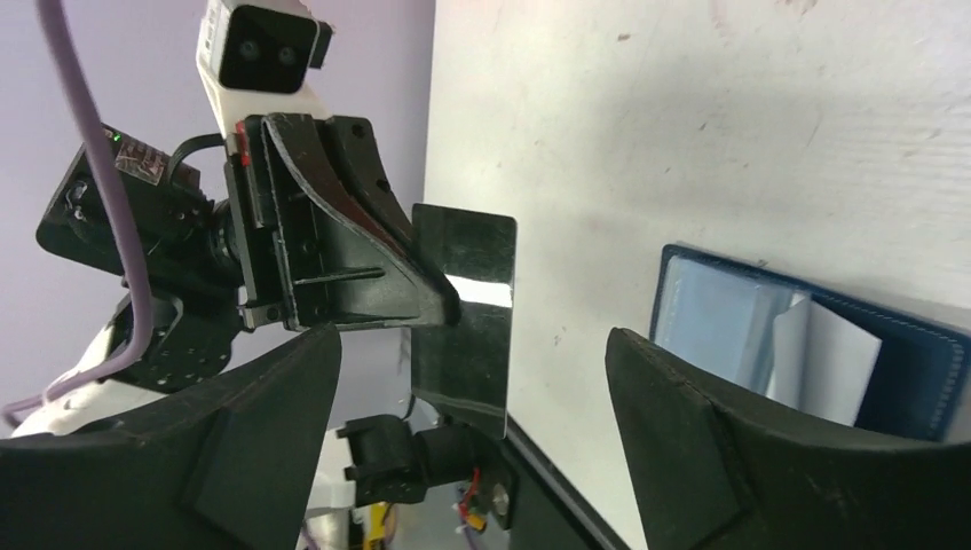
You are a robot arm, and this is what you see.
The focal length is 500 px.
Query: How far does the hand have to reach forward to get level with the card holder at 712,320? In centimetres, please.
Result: Still 6.9 centimetres.
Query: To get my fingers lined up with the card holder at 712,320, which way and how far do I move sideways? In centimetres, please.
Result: 12.7 centimetres to the right to line up with the card holder at 712,320.
